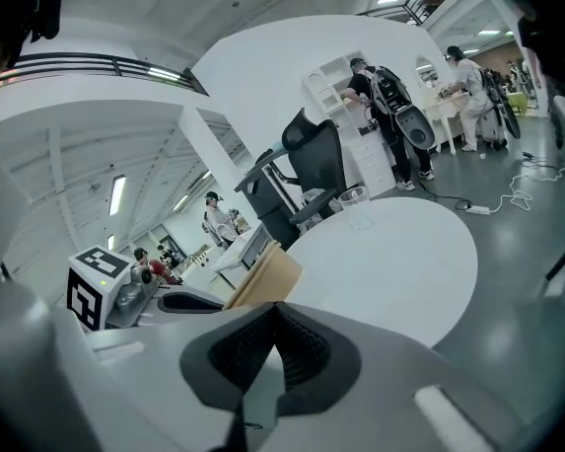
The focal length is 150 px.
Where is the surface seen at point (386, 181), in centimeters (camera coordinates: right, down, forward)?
(137.8, -60.7, 174.0)

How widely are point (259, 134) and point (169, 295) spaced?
2.790m

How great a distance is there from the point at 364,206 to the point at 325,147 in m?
0.584

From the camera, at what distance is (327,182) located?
89.2 centimetres

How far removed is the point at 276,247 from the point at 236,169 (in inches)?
78.32

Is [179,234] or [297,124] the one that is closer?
[297,124]

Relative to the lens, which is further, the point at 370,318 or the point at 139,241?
the point at 139,241

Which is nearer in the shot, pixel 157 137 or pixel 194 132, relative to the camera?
pixel 194 132

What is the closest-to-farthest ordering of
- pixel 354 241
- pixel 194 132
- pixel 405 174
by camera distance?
pixel 354 241, pixel 405 174, pixel 194 132

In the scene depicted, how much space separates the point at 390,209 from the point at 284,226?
37.47 inches

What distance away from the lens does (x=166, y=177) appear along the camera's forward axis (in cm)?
330.5

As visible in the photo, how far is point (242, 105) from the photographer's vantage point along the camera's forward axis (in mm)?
2190

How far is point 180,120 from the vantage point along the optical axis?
1.616 metres

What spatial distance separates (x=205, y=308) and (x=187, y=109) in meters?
2.549

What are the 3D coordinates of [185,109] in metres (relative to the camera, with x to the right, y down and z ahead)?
(-1.319, -1.644, 1.551)

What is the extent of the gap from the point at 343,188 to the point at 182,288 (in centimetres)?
84.1

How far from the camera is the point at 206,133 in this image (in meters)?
1.714

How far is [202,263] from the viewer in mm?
3622

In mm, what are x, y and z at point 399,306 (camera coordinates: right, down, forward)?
(182, 121, 178)

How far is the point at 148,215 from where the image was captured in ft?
14.296

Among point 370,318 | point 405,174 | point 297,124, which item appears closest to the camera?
point 370,318

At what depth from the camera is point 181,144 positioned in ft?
8.282

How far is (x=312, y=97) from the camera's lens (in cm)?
190.8
